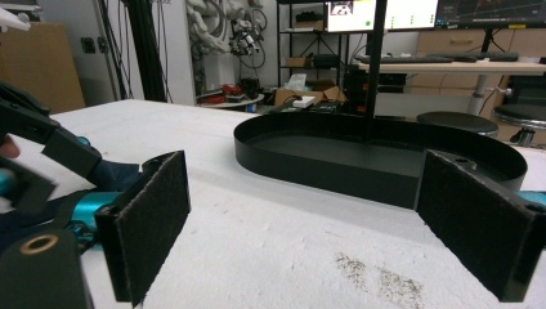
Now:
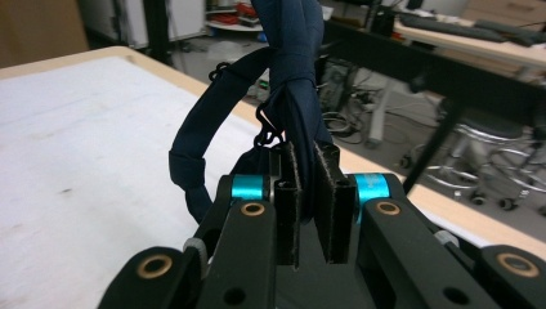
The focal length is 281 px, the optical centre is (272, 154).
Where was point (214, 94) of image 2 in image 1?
moved
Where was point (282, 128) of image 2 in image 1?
moved
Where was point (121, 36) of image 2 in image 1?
hidden
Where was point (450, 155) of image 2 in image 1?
hidden
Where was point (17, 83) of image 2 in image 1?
[53, 117]
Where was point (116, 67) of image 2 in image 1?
[131, 103]
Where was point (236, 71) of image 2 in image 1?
moved
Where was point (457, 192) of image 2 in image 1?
hidden
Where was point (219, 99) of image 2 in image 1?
moved
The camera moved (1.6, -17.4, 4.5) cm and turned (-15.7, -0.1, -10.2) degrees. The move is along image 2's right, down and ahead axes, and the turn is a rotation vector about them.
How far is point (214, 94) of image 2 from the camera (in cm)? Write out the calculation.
In image 1: it moved, so can't triangulate
Estimated depth ≈ 11.3 cm
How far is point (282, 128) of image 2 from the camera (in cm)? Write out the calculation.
In image 1: it moved, so can't triangulate
Estimated depth ≈ 10.2 cm
